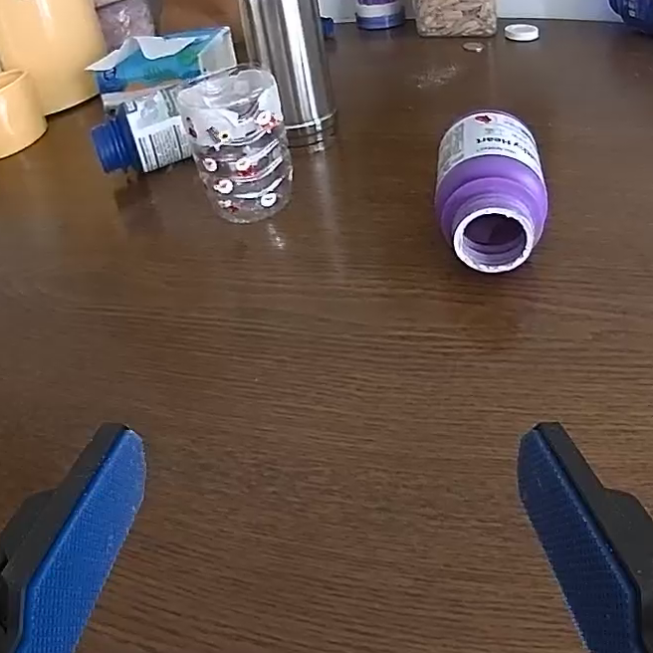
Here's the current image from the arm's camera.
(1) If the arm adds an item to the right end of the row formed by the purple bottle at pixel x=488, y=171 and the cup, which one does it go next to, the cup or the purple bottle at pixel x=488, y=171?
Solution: the purple bottle
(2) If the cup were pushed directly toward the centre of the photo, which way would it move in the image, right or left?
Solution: right
